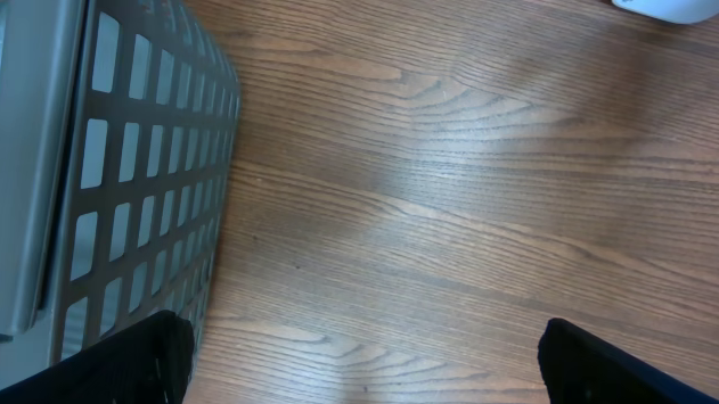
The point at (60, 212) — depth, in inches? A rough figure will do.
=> 4 inches.
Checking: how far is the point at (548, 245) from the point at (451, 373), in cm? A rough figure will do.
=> 17 centimetres.
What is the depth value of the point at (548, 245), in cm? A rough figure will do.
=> 38 centimetres.
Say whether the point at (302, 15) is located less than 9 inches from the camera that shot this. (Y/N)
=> N.
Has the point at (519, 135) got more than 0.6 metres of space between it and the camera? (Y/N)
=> N.
